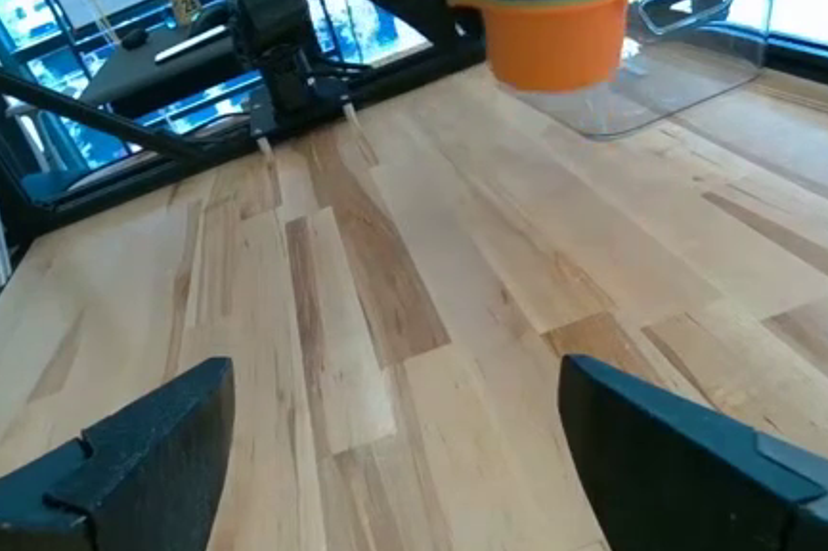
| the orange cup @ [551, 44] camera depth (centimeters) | 34.7 |
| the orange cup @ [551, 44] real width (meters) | 0.047 |
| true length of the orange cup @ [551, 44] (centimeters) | 7.6 |
